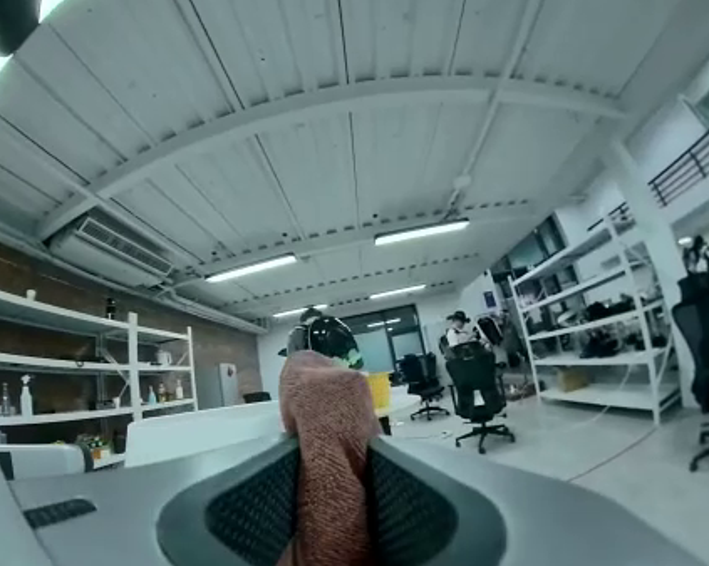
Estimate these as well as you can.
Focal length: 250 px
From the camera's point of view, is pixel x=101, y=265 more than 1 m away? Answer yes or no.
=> Yes.
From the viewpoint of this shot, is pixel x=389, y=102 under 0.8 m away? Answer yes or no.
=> No.
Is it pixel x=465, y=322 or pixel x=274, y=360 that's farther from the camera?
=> Pixel x=274, y=360.
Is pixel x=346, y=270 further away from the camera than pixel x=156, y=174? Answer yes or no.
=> Yes.
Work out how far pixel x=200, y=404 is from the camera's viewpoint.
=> 3.42 m.
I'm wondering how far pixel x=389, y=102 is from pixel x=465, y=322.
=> 3.18 m.
